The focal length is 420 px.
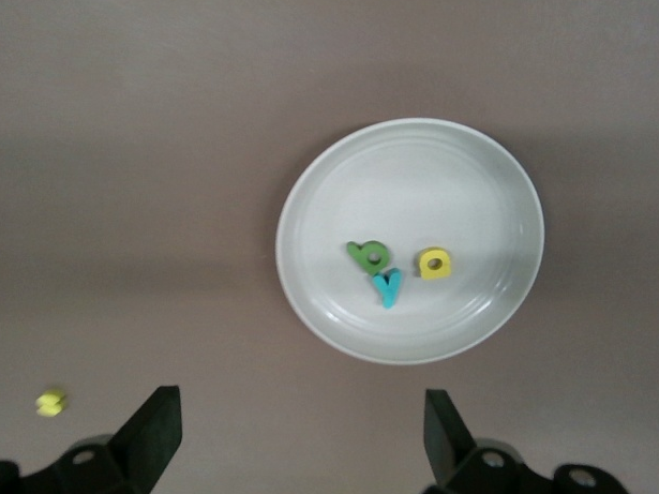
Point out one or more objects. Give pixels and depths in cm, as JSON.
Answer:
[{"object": "yellow letter", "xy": [433, 264], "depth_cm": 33.6}, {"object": "beige plate", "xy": [417, 161], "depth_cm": 30.3}, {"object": "dark green letter", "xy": [369, 255], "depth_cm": 33.3}]

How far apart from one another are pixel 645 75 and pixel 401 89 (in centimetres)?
16.7

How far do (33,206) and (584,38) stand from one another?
42.9cm

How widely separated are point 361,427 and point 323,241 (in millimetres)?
204

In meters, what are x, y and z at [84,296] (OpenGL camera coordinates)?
(-0.217, -0.044, -0.366)

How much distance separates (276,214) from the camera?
0.330 meters

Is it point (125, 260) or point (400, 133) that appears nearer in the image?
point (400, 133)

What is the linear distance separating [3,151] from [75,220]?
2.77 inches

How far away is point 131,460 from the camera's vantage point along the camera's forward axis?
0.114m

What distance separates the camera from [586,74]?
282 millimetres

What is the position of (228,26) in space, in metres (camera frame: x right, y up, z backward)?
(-0.068, 0.150, -0.280)

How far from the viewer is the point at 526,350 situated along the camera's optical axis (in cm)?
36.8

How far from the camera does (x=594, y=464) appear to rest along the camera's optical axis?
0.415 meters

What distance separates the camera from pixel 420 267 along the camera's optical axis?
12.99 inches

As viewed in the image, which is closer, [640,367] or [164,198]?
[164,198]

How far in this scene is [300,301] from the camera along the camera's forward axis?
0.334 metres

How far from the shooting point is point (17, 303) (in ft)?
1.221
